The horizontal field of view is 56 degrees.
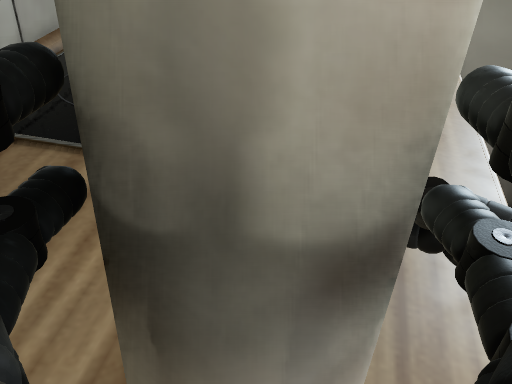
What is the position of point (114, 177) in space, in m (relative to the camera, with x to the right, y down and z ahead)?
(-0.029, -0.003, 0.098)

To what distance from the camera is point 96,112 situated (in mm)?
92

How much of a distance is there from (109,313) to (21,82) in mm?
246

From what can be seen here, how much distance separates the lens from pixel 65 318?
32.1cm

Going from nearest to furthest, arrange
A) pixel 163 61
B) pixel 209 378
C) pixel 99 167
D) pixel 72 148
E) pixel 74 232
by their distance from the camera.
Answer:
1. pixel 163 61
2. pixel 99 167
3. pixel 209 378
4. pixel 74 232
5. pixel 72 148

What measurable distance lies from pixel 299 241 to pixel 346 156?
0.02 m

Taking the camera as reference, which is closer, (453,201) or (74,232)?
(453,201)

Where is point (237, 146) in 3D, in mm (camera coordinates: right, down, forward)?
(-3, -8, 81)

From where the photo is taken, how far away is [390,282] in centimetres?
12.5

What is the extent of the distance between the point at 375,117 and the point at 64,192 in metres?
0.09

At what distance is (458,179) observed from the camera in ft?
1.58

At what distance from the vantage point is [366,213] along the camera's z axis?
0.314 ft

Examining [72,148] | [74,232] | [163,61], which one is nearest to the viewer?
[163,61]

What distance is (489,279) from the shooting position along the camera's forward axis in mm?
114

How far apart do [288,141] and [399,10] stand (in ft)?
0.09

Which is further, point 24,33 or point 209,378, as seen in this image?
point 24,33

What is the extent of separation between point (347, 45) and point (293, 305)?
57 millimetres

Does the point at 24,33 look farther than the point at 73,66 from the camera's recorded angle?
Yes

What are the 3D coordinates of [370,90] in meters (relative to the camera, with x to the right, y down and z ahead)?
(0.019, -0.016, 0.078)

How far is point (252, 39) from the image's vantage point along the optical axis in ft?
0.23

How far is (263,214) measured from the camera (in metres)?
0.09

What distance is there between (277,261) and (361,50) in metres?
0.04

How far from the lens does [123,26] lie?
0.07 m
